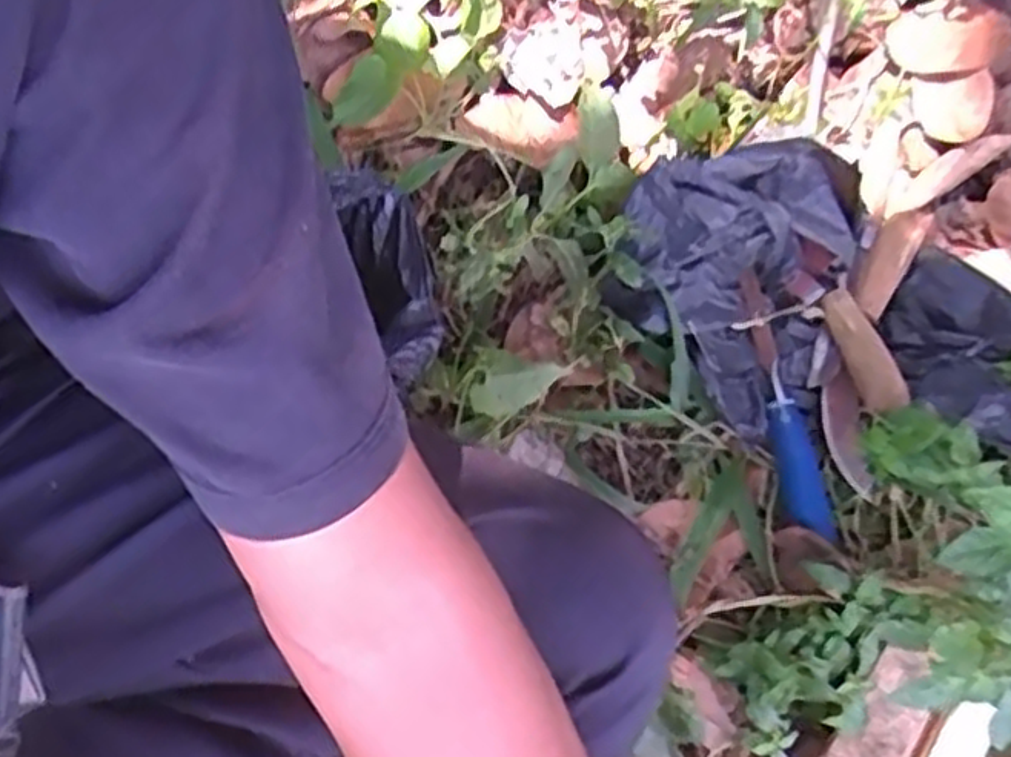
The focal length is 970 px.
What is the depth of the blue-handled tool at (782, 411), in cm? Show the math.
Edges: (749, 268), (824, 539)
Real size across the view ~ 17.8 cm
Size in the image = sqrt((824 - 749)**2 + (539 - 268)**2) = 281 px
Depth = focal length * real size / size in the image = 970 * 17.8 / 281 = 61.4 cm
